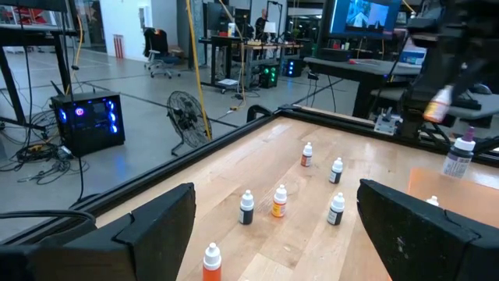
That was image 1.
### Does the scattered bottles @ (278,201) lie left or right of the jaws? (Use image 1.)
Relative to the end effector, the scattered bottles @ (278,201) falls on the right.

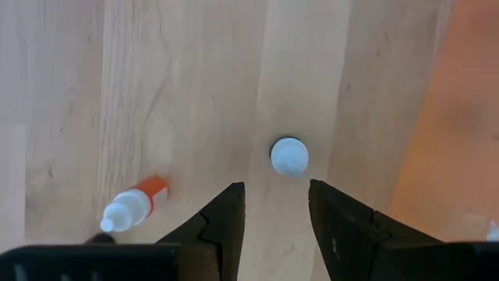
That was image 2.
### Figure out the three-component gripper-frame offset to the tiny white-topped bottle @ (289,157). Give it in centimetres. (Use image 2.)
The TCP reaches the tiny white-topped bottle @ (289,157) after a tool-frame translation of 0.9 centimeters right, 0.5 centimeters up and 2.3 centimeters forward.

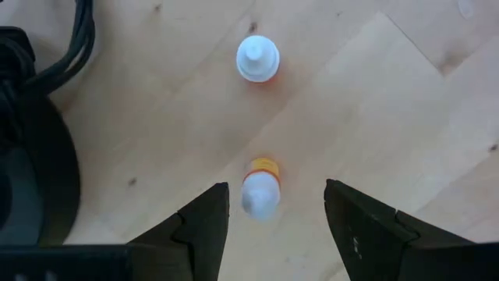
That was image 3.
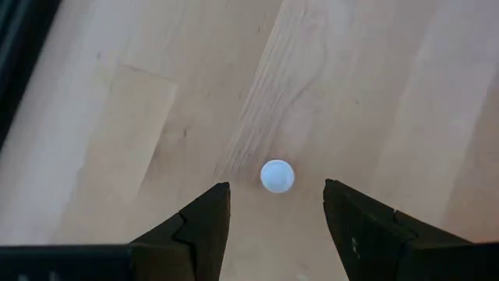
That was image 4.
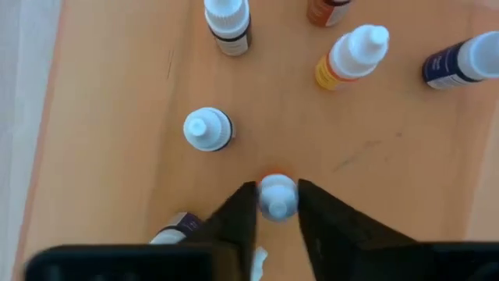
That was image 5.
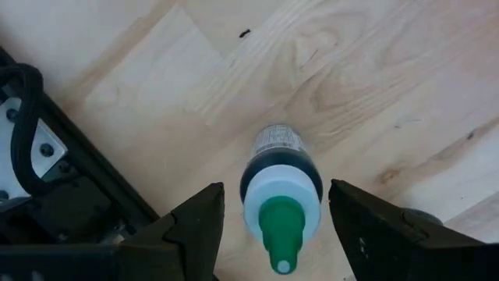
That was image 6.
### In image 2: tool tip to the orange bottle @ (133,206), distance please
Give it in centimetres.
The distance separating the orange bottle @ (133,206) from the fingertips is 6.7 centimeters.

